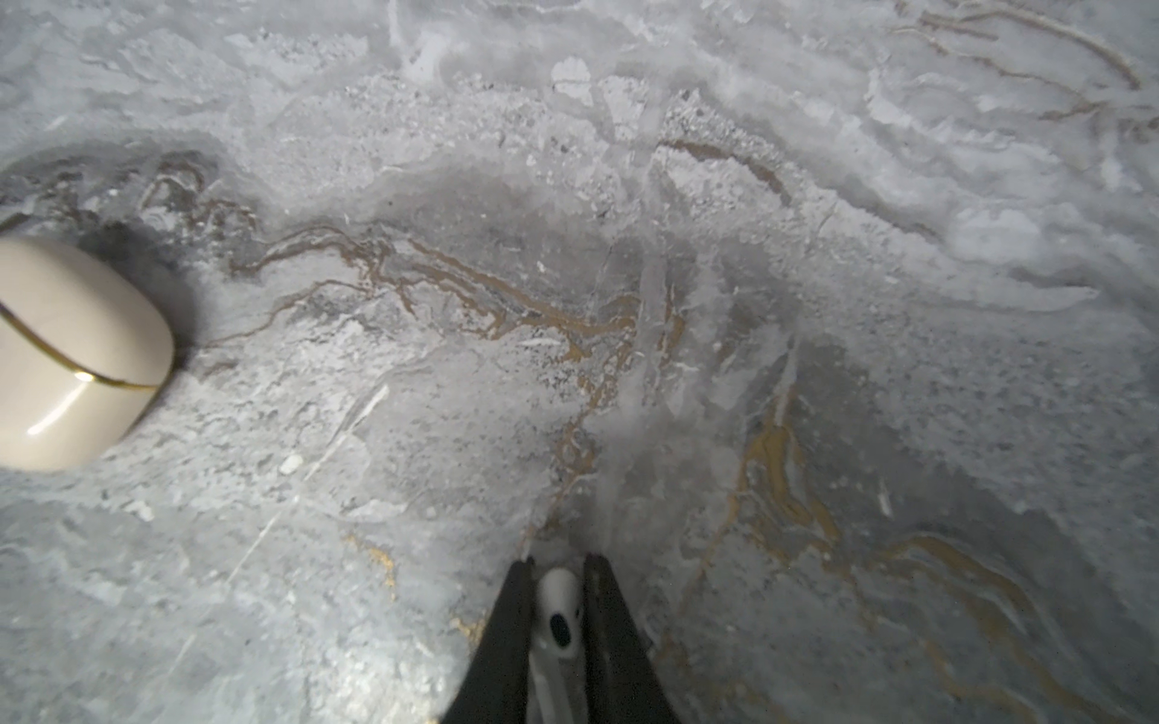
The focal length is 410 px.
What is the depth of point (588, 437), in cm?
10.5
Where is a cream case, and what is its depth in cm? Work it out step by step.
Location: (86, 340)
Edge pixels: (86, 254), (86, 461)
Span in pixels = 461 - 254 = 207 px
True span ≈ 4.9 cm
Depth = focal length × true span / span in pixels = 410 × 4.9 / 207 = 9.7 cm
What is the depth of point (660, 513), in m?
0.101
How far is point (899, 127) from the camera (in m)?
0.115
